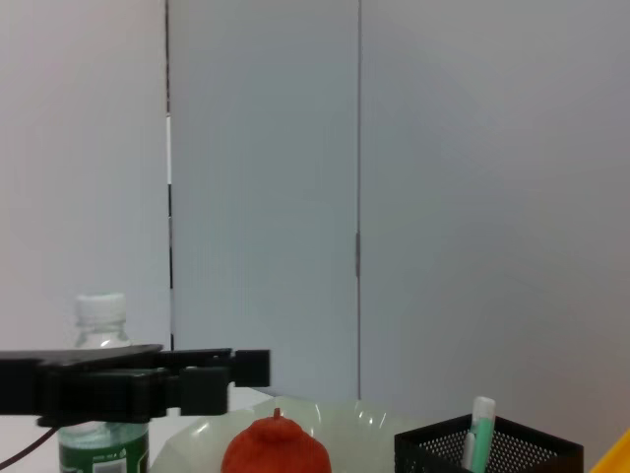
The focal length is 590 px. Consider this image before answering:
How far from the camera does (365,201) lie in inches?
25.04

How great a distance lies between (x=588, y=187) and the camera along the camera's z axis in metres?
0.466

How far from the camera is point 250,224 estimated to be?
0.786m

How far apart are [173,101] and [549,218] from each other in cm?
61.9

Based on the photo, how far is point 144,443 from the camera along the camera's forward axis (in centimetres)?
41.4

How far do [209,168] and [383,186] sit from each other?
0.327 meters

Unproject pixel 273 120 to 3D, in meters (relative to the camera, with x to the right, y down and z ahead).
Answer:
(-0.061, -0.146, 0.742)

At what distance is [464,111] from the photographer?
1.786 feet

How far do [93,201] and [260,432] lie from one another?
52.9cm

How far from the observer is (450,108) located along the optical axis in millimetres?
555

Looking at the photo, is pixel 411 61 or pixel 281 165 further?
pixel 281 165

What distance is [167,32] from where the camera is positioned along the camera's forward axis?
916 millimetres

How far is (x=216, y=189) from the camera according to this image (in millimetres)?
840

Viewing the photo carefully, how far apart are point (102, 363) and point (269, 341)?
0.496 meters

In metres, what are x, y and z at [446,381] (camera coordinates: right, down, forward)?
(0.119, 0.138, 0.571)

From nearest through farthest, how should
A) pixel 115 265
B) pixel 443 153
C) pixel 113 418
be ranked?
pixel 113 418, pixel 443 153, pixel 115 265

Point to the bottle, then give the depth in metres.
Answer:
(104, 457), 0.393 metres

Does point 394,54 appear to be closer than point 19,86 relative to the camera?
Yes
